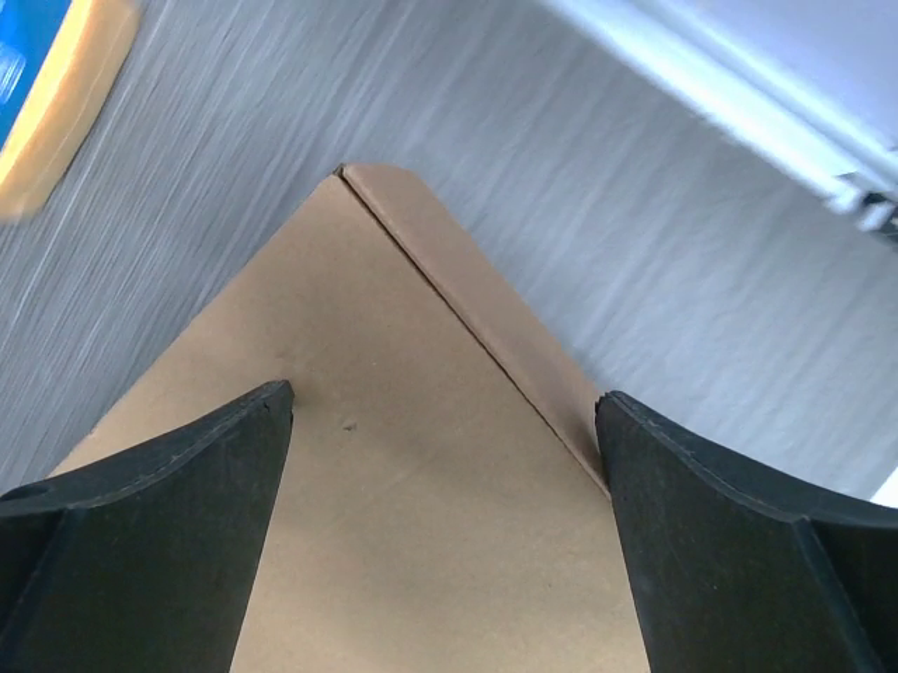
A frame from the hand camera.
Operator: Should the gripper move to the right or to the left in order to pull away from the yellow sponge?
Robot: right
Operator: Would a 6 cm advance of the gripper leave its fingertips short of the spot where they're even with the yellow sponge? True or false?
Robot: True.
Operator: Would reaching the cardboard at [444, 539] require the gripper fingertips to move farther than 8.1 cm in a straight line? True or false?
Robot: False.
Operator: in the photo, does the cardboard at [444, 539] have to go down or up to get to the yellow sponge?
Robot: up
